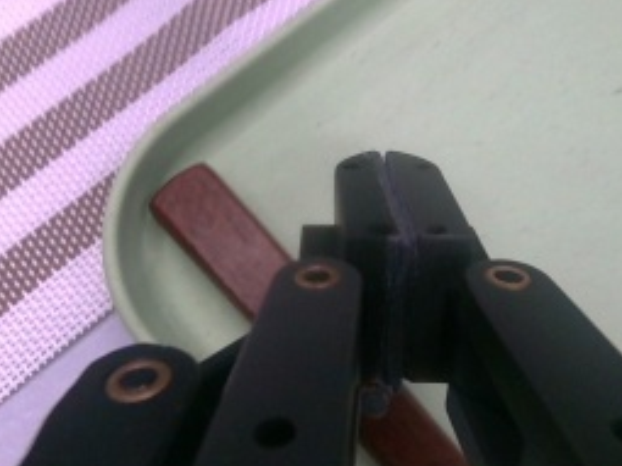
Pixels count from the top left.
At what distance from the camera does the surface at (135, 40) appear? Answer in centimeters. 13.5
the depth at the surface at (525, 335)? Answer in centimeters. 6.5
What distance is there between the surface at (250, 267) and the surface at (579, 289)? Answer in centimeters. 7.2
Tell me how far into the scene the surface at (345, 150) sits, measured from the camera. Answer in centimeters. 12.1
